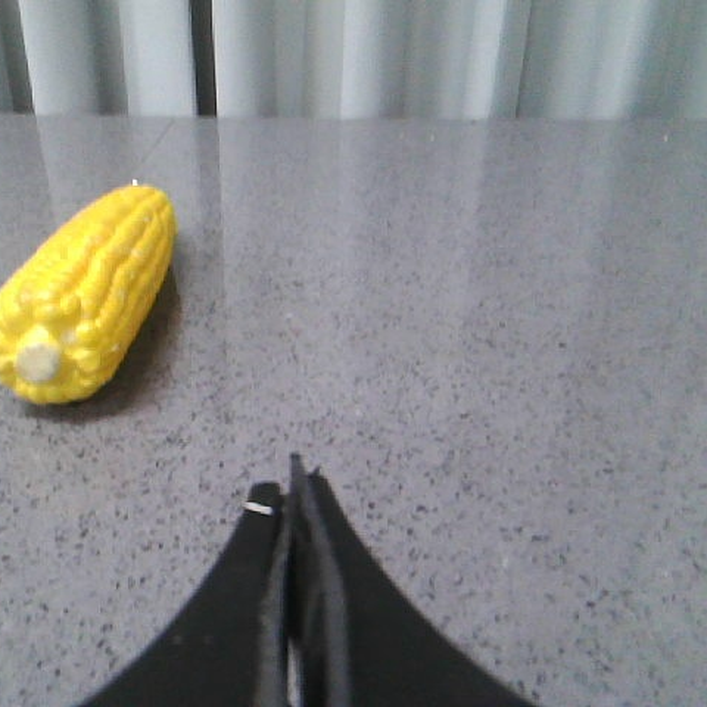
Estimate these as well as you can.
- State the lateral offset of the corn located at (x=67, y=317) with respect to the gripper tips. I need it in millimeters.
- 75 millimeters left
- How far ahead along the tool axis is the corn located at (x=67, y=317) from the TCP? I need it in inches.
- 5.1 inches
